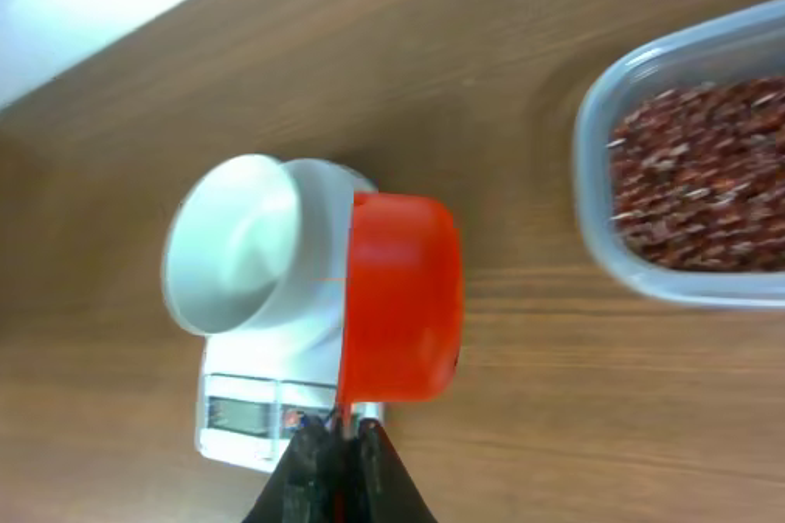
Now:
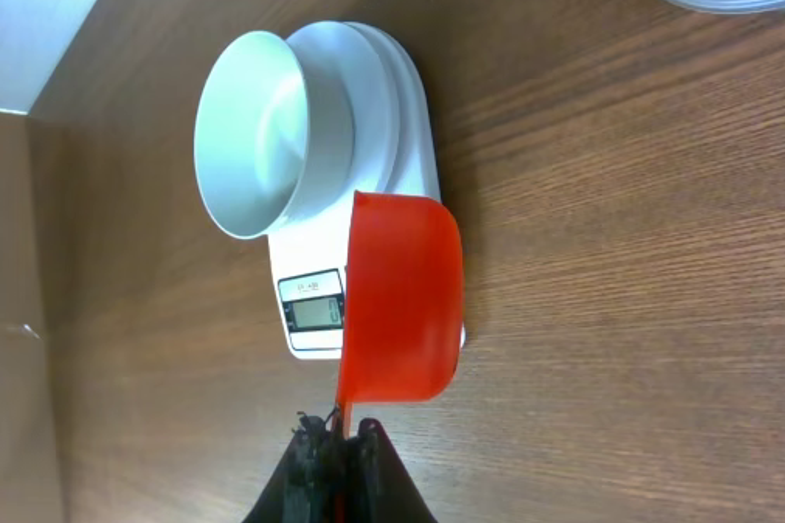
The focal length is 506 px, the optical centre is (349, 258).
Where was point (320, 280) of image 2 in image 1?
[254, 385]
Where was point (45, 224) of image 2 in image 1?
out of view
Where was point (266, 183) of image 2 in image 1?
[227, 284]
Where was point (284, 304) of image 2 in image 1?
[207, 399]
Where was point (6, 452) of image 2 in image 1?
out of view
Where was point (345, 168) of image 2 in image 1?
[310, 294]
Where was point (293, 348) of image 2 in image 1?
[200, 445]
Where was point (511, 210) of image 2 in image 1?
hidden
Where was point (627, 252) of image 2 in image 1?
[535, 440]
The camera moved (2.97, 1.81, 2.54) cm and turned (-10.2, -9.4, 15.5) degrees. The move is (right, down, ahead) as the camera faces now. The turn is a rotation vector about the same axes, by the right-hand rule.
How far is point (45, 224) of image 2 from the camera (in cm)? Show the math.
Same point in image 1: out of view, so can't triangulate
Depth by eye ≈ 89.7 cm
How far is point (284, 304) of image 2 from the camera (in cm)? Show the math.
Same point in image 1: (207, 399)
Lens distortion: small
With the camera's turn undone = (207, 399) rotated by (10.2, 9.4, -15.5) degrees = (324, 324)
Disparity in x = 324 − 284 = 40 px
Pixels from centre = 324 − 349 = -25 px
Depth = (focal length × move right − pixels from centre × move ahead) ÷ disparity = (506 × 2.97 − (-25) × 2.54) ÷ 40 = (1502.82 − (-63.5)) ÷ 40 = 1566.32 ÷ 40 = 39.2 cm
